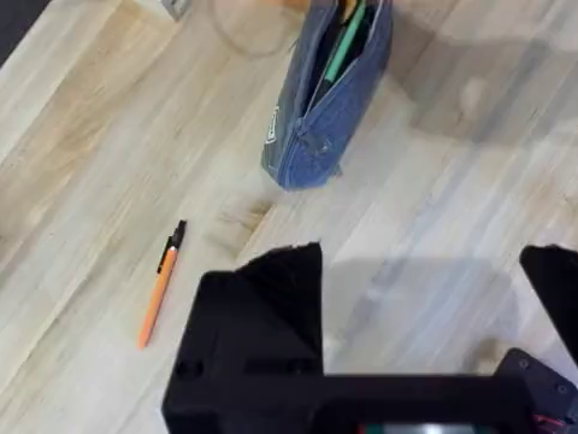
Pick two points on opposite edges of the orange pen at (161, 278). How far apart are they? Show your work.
Real span ≈ 14.5 cm
Edge pixels: (139, 346), (182, 219)
Span in pixels = √((182 − 139)² + (346 − 219)²) = 134 px
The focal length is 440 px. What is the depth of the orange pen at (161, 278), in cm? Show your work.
Depth = focal length × real span / span in pixels = 440 × 14.5 / 134 = 47.6 cm
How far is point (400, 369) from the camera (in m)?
0.45
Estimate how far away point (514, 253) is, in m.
0.45
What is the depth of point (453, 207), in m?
0.46
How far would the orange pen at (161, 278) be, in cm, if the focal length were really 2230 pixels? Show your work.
Depth = focal length × real span / span in pixels = 2230 × 14.5 / 134 = 241.3 cm
